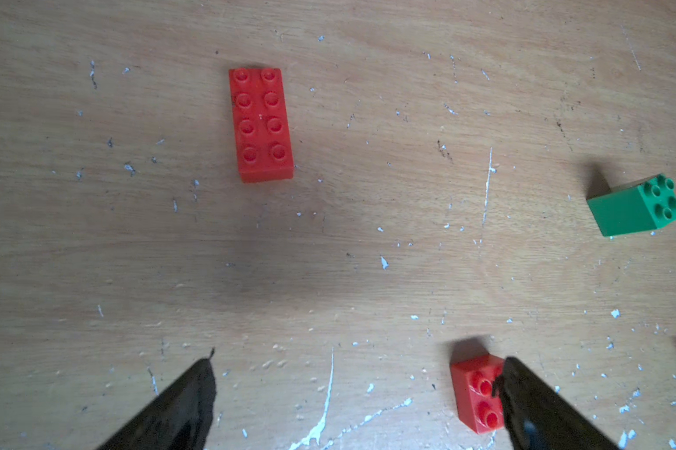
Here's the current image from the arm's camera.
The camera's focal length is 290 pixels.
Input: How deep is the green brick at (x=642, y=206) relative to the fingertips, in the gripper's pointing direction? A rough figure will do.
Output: About 5 inches.
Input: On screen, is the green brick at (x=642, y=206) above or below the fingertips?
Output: In the image, the green brick at (x=642, y=206) is above the fingertips.
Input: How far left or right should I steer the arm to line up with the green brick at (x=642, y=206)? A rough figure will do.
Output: My estimate is 8 inches to the right.
